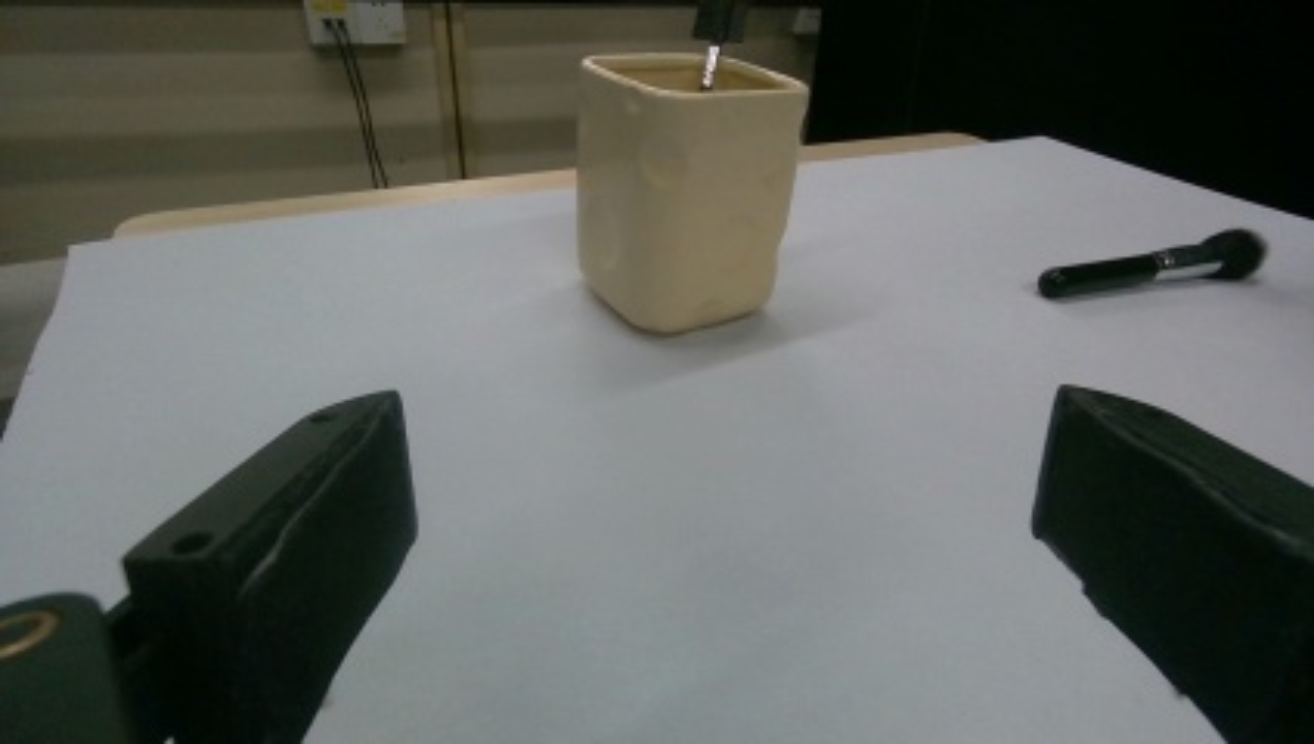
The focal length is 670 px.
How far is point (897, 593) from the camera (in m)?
0.203
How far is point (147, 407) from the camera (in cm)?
25.1
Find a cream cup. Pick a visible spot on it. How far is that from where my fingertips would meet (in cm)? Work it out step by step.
Where the fingertips would meet: pixel (715, 416), depth ~ 11.4 cm
Cream cup: pixel (692, 187), depth ~ 26.9 cm
Ahead = object depth - fingertip depth = 26.9 - 11.4 = 15.5 cm
Right of the fingertips ~ 0.4 cm
Down from the fingertips ~ -8.1 cm
Straight-line distance = sqrt(ahead**2 + right**2 + down**2) = sqrt(15.5**2 + 0.4**2 + (-8.1)**2) = 17.5 cm
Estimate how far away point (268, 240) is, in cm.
37.3
